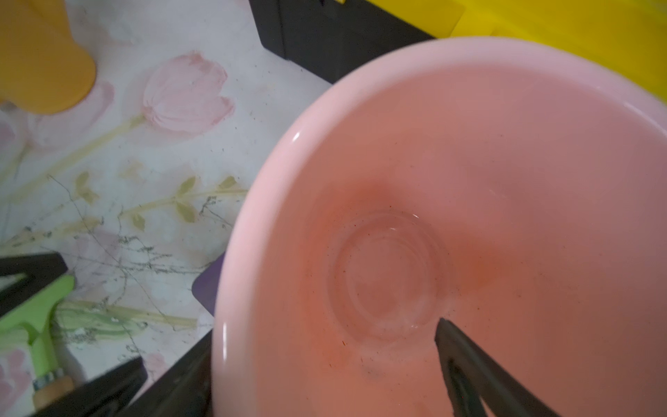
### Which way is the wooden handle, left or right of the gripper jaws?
Left.

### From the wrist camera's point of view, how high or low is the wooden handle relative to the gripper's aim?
Down 13.9 centimeters.

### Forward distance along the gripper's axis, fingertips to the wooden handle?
5.3 centimeters.

